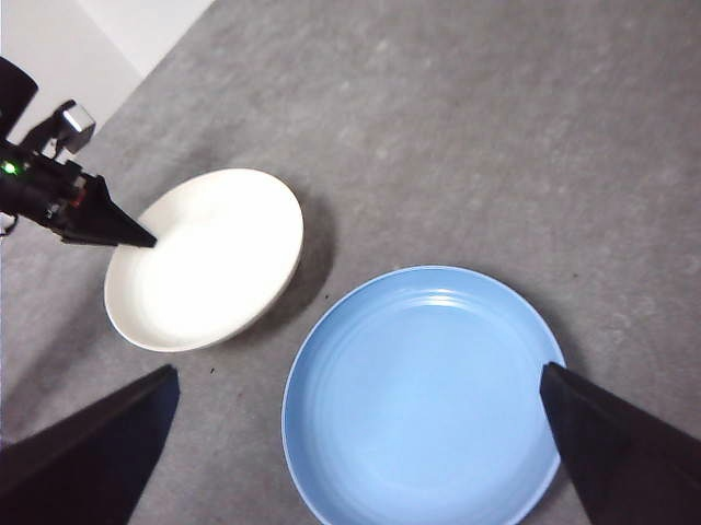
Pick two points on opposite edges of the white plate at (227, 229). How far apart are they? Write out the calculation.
Actual size ≈ 19.5 cm
Opposite edges: (127, 339), (283, 182)
Apparent size = √((283 − 127)² + (339 − 182)²) = 221 px
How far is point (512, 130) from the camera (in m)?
0.46
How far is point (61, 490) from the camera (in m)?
0.08
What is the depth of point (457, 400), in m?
0.34
